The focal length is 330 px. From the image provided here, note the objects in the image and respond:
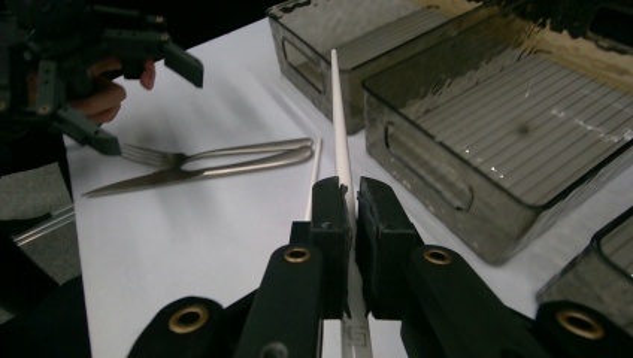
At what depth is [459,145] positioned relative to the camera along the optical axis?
0.974 feet

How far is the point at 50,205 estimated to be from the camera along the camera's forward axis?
1.22 meters

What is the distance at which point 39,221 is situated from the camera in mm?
1183

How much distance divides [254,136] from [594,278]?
0.29m

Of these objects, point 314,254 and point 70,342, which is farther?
point 70,342

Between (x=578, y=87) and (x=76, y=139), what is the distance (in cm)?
44.2

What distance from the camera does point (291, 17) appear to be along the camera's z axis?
1.222ft

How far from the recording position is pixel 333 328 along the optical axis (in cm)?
21.5

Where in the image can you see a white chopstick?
(339,112)

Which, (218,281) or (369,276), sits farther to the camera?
(218,281)

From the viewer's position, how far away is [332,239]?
0.07m

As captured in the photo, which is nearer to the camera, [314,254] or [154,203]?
[314,254]

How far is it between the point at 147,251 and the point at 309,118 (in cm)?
20.2

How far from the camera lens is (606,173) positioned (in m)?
0.20

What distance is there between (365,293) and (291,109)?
306mm

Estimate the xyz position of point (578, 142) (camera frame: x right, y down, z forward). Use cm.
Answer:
(22.9, -3.2, 28.1)

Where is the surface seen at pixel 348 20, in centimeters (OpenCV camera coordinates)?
(4.2, -20.4, 41.5)

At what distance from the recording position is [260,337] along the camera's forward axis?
4.7cm
